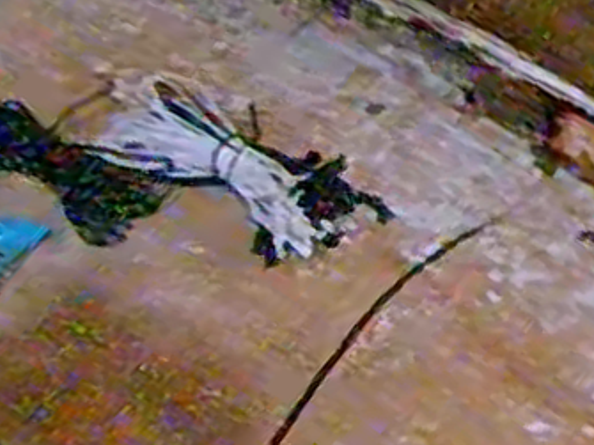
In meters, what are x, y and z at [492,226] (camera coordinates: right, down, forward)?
(0.111, 0.002, 0.653)

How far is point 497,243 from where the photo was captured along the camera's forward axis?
25.39 inches

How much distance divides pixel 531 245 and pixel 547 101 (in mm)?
110

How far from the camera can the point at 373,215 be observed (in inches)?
25.44

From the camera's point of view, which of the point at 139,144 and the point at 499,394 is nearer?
the point at 499,394

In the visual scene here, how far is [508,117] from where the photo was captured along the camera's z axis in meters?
0.705

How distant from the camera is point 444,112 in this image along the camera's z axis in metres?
0.721

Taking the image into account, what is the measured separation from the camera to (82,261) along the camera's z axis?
0.628 m

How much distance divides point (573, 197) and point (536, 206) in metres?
0.023

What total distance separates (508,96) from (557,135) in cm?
4.3

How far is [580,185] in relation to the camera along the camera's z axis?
0.671 meters

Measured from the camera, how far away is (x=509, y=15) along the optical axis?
2.446 feet

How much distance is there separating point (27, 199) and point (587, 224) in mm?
309

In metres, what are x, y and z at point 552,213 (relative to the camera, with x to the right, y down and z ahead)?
(0.147, -0.005, 0.659)

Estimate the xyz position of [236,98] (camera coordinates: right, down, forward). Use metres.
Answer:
(-0.034, -0.072, 0.698)

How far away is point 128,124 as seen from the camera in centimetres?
66.2

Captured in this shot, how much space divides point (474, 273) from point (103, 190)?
0.208m

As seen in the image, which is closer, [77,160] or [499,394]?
[499,394]

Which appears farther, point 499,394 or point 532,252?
point 532,252

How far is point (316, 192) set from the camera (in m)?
0.628

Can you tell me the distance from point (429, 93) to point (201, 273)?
0.654 feet
